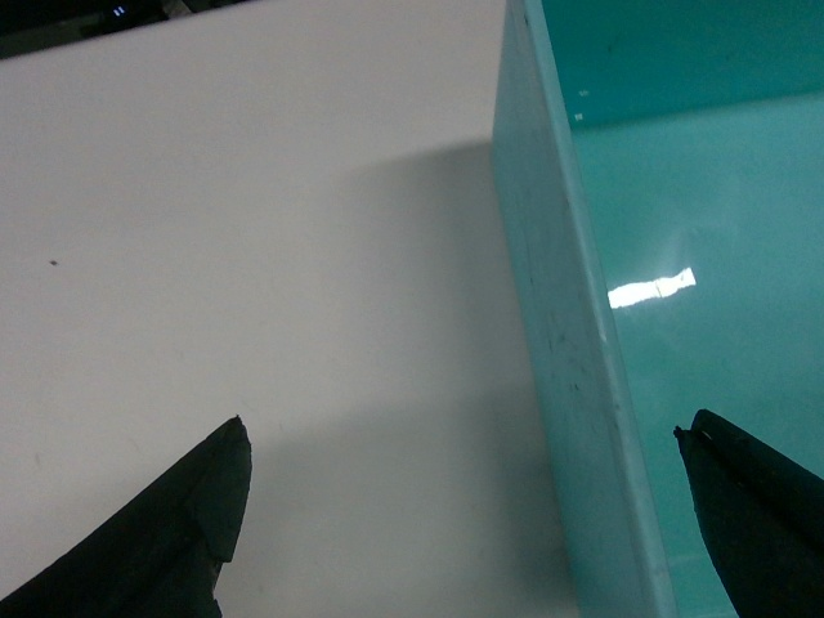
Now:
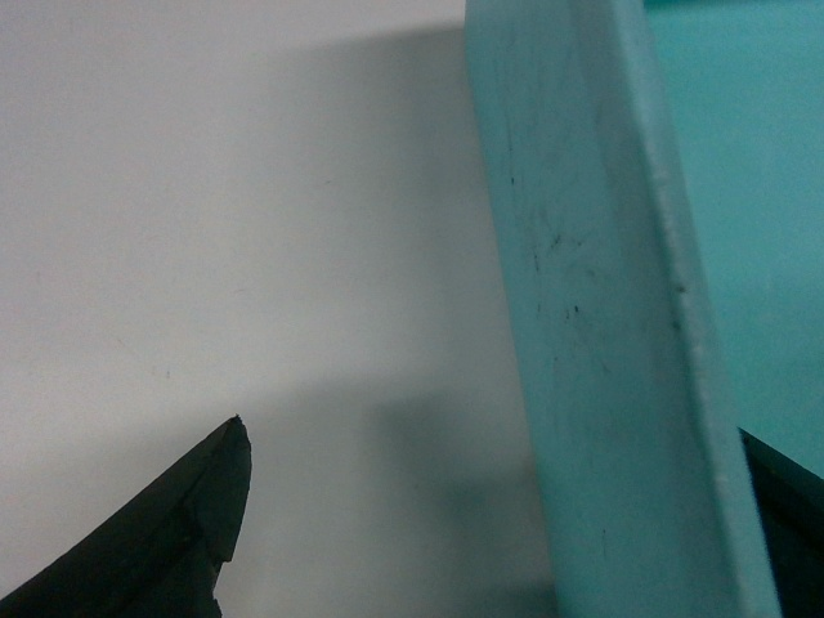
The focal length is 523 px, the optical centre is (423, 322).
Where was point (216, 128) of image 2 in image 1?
[304, 238]
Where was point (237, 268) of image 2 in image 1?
[327, 348]
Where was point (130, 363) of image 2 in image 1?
[253, 424]
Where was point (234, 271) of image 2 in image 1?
[326, 350]
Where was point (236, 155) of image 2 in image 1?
[320, 259]
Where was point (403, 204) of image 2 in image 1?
[450, 291]
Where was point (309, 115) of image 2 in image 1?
[374, 224]
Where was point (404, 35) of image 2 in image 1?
[444, 156]
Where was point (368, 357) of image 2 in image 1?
[430, 412]
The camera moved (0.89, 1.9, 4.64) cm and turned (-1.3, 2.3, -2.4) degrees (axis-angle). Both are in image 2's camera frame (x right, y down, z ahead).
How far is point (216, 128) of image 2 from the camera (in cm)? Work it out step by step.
In image 1: (304, 238)
Lens distortion: small
Without the rotation = (304, 238) rotated by (1.3, -2.3, 2.4) degrees = (285, 219)
Shift in y = 219 - 128 = 91 px
Pixels from centre = 219 - 322 = -103 px
Depth = (focal length * move down - pixels from centre * move ahead) / shift = (523 * 1.9 - (-103) * 4.64) / 91 = (993.7 - (-477.92)) / 91 = 1471.62 / 91 = 16.2 cm
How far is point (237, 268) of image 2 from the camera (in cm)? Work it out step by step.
In image 1: (327, 348)
Lens distortion: small
Without the rotation = (327, 348) rotated by (1.3, -2.3, 2.4) degrees = (304, 332)
Shift in x = 304 - 237 = 67 px
Pixels from centre = 304 - 423 = -119 px
Depth = (focal length * move right - pixels from centre * move ahead) / shift = (523 * 0.89 - (-119) * 4.64) / 67 = (465.47 - (-552.16)) / 67 = 1017.63 / 67 = 15.2 cm
